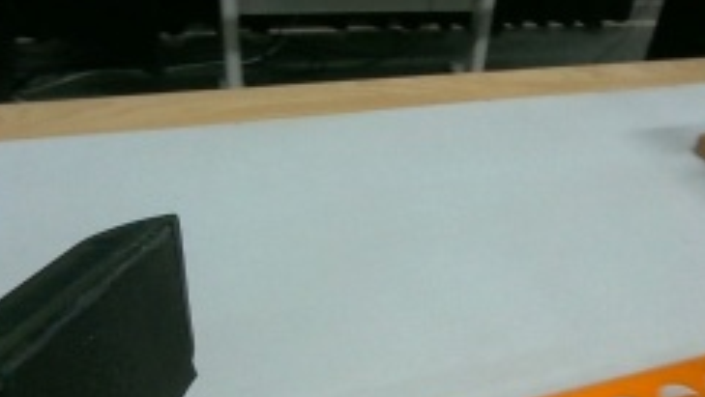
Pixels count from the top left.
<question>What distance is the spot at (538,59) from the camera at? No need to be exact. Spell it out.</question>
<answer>Two thousand three hundred twenty-six millimetres.</answer>
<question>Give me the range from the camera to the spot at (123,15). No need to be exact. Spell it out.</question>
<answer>One thousand seven hundred thirty-three millimetres.</answer>
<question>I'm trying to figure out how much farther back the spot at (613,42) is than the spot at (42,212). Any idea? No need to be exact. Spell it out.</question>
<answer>Two thousand one hundred eighty-six millimetres.</answer>
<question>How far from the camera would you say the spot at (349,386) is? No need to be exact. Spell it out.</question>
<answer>Two hundred sixty-nine millimetres.</answer>
